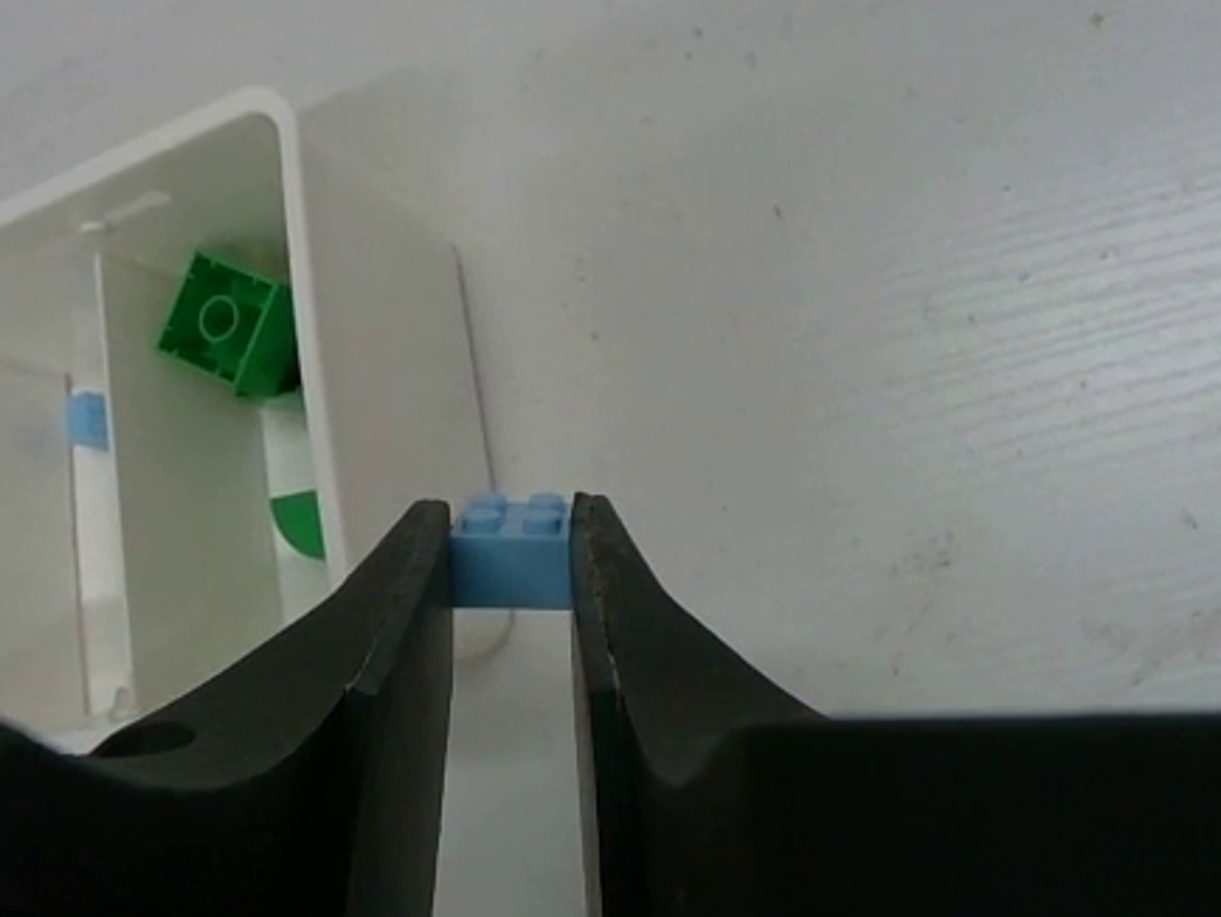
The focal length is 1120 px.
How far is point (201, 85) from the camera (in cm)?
39.8
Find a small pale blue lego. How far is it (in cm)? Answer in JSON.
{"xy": [507, 547], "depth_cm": 14.0}
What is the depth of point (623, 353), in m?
0.306
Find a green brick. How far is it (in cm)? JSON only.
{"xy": [232, 330], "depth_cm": 30.5}
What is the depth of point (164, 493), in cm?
30.5
